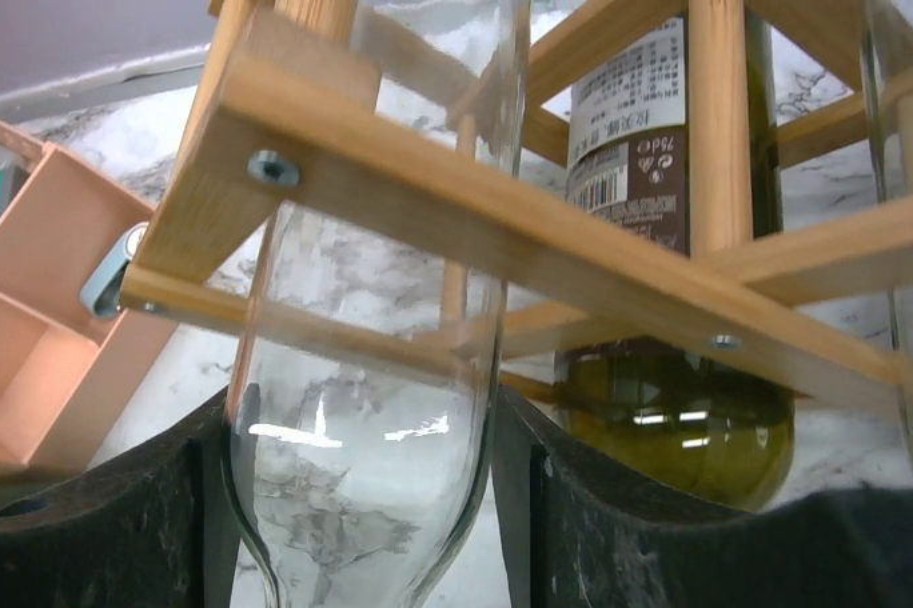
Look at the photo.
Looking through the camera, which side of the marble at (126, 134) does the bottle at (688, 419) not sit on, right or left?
Left.

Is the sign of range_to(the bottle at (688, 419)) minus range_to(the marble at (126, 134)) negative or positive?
Negative.

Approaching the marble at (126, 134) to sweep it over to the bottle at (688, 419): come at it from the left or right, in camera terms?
Left.

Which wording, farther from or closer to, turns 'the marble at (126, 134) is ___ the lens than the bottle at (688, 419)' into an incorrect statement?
Closer to.

